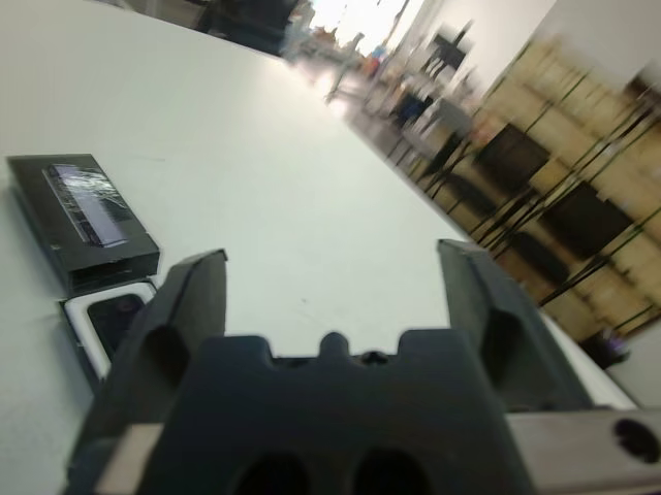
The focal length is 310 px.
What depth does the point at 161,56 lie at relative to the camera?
49.6 centimetres

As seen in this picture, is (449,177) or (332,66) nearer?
(449,177)

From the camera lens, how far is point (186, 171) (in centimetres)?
32.1

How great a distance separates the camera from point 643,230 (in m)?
1.980

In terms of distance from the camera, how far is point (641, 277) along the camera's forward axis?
78.63 inches

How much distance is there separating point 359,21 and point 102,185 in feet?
14.979

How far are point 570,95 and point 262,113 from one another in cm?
284.0

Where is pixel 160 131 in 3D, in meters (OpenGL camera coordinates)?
(-0.205, 0.151, -0.347)

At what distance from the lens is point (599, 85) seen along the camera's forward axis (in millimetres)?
2215

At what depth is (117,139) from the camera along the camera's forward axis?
0.986 feet

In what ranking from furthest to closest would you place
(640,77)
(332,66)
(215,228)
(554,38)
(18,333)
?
(332,66), (554,38), (640,77), (215,228), (18,333)

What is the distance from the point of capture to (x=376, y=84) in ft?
13.332

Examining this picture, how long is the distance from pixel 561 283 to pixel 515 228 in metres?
0.524

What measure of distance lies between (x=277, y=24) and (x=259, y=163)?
2280 mm

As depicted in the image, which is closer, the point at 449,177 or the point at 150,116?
the point at 150,116

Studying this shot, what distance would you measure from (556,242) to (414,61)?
2551 mm

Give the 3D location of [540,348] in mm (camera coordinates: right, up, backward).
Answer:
(44, -18, -67)

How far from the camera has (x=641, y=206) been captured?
78.37 inches

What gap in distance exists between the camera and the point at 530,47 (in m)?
2.517

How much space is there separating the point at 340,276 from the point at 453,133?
7.140 feet

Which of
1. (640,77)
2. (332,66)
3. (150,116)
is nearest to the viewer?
(150,116)

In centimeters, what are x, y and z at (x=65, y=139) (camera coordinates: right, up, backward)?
(-24.4, 11.1, -26.5)

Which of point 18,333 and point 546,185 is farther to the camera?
point 546,185
